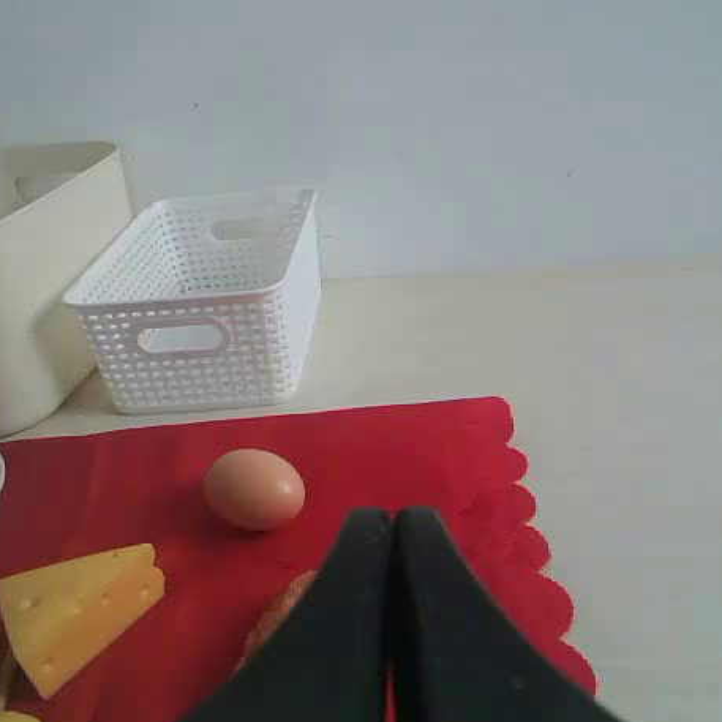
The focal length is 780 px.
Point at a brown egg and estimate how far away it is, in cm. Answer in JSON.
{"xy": [255, 488], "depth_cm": 39.8}
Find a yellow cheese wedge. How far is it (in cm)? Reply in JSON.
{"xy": [65, 609], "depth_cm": 34.2}
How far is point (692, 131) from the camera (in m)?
0.62
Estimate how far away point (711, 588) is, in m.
0.36
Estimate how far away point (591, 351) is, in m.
0.55
